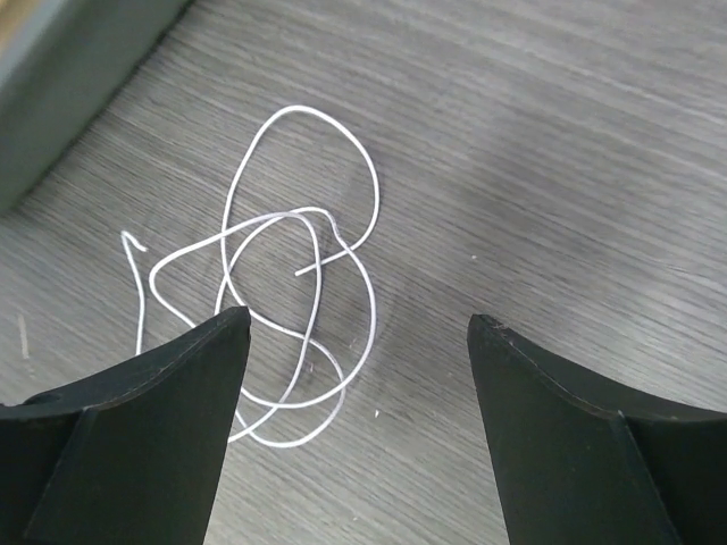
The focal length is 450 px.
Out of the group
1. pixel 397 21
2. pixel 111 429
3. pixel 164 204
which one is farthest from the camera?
pixel 164 204

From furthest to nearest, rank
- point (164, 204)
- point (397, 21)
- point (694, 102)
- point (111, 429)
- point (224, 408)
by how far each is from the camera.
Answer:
point (164, 204) > point (397, 21) > point (694, 102) > point (224, 408) > point (111, 429)

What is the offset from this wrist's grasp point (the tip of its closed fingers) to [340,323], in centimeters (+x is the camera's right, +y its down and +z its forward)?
(-0.8, 0.4, 4.4)

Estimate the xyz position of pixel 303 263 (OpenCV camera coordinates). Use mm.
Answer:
(-27, -3, 196)

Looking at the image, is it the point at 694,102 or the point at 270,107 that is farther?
the point at 270,107

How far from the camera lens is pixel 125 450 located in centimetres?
7.5

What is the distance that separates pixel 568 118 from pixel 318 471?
0.18 metres

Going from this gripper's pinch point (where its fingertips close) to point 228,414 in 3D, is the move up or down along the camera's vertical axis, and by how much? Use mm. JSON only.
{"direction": "down", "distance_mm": 24}

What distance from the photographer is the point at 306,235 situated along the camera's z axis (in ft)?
0.64

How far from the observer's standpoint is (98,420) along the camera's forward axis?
6.7cm

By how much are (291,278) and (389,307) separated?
4.6 centimetres

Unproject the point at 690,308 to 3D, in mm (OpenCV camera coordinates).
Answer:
(117, 13, 159)

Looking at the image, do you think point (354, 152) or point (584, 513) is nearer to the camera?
point (584, 513)

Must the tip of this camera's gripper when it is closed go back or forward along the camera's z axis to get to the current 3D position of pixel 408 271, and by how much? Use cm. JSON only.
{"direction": "forward", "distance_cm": 3.5}

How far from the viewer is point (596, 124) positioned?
164mm

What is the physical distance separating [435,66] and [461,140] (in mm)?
32

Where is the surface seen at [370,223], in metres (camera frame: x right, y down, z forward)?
(0.002, -0.020, 0.187)

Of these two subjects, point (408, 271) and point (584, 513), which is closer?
point (584, 513)

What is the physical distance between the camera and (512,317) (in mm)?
175

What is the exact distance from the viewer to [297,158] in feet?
0.64

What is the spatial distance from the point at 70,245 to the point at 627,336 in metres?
0.26

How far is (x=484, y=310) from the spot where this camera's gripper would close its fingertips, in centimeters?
5.8

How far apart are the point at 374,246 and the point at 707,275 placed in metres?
0.12

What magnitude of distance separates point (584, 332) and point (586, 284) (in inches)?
0.72

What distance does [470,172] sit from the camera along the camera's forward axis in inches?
6.95

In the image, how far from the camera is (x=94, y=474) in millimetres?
66

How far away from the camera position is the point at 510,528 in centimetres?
10.9
